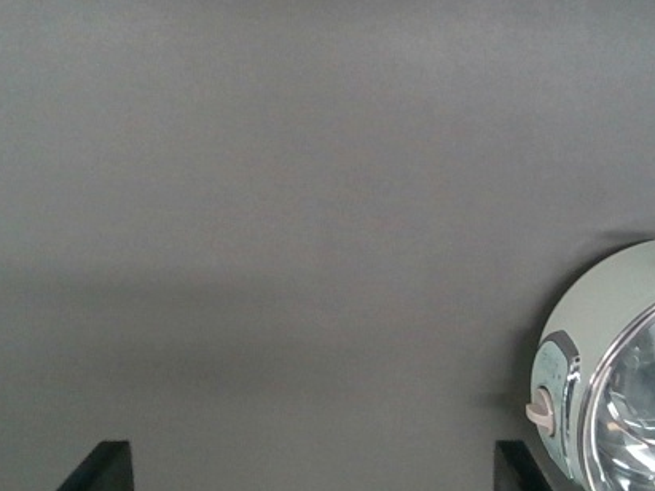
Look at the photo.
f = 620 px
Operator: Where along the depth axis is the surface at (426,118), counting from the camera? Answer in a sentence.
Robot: The depth is 54.1 cm.
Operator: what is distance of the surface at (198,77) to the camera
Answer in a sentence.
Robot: The camera is 54.4 cm from the surface at (198,77).
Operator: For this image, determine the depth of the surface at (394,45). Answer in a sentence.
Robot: I'd estimate 53.0 cm.
